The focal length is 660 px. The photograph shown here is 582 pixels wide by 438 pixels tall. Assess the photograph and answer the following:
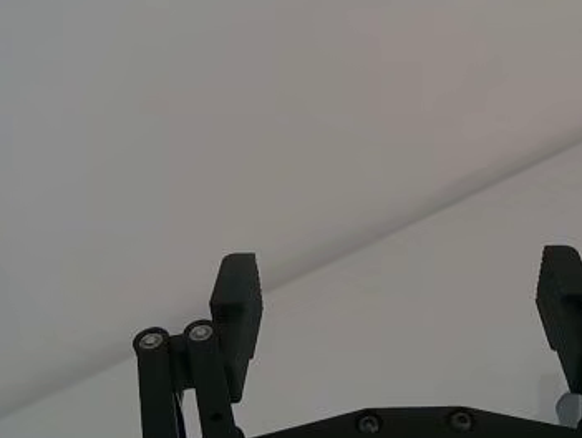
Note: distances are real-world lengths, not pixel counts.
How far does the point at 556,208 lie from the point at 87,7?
314 mm

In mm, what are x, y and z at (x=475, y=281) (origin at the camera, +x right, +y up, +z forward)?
(114, -39, 395)

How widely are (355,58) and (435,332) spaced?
17.0cm

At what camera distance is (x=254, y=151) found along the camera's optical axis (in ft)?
1.32

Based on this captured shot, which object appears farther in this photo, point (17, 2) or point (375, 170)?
point (375, 170)

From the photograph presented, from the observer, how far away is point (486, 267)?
40.2cm

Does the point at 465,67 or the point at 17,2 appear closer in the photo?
the point at 17,2

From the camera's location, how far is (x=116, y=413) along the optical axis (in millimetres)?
393

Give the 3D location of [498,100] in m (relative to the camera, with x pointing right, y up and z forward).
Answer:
(0.147, 0.084, 0.445)

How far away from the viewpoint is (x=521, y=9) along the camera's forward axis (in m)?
0.42

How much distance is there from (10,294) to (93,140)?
10.3cm

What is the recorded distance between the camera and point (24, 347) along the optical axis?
0.41 metres

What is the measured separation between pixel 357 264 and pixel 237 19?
0.18 meters

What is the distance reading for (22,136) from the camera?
353mm

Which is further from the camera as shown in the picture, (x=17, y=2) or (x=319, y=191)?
(x=319, y=191)

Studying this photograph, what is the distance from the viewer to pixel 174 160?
38.8cm

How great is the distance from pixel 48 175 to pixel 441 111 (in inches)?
9.67

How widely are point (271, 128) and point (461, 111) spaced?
13.8cm

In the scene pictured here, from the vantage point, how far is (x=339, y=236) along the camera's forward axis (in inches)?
17.91

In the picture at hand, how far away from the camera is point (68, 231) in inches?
15.26

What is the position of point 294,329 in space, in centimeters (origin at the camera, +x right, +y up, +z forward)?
(0.3, -6.8, 41.1)
